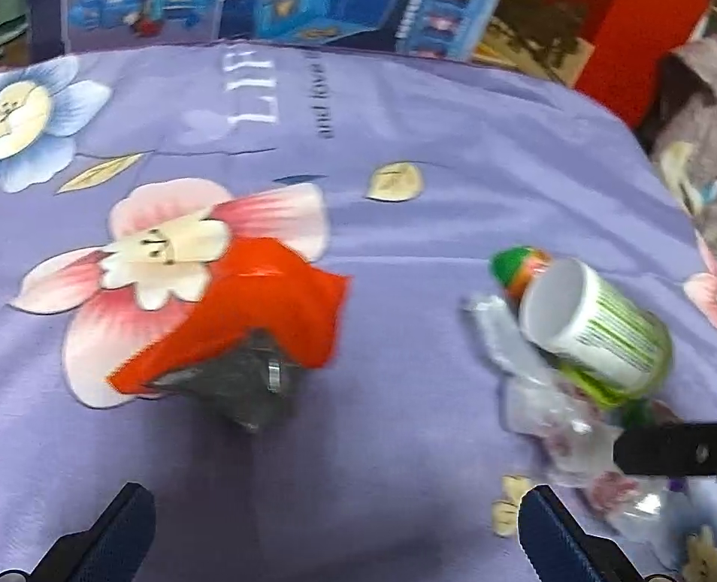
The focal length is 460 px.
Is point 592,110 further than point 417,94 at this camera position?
Yes

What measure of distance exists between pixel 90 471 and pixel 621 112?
0.805 meters

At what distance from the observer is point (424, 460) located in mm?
191

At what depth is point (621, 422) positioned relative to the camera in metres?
0.244

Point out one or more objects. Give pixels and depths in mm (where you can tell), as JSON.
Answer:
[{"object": "crushed red carton", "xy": [243, 328], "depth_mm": 144}, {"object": "cup", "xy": [596, 328], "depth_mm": 204}, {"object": "red box", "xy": [648, 5]}, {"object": "clear wrapper", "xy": [543, 418]}]

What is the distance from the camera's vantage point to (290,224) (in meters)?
0.240

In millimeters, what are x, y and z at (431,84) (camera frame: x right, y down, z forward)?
(70, -198, 405)

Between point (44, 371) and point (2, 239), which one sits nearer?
point (44, 371)

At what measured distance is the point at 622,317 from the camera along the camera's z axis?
0.210 metres

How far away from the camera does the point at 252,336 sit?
0.465 ft

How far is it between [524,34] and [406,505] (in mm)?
737

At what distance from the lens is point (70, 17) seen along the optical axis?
0.269m

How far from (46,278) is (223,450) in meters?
0.112

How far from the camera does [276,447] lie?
177mm

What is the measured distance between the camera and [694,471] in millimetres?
121

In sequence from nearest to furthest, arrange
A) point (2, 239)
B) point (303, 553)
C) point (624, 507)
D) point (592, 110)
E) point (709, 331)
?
point (303, 553) < point (624, 507) < point (2, 239) < point (709, 331) < point (592, 110)

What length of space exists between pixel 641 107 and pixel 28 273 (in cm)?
83.0

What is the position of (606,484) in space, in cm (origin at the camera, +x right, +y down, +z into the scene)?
(11.9, 8.6, 18.0)
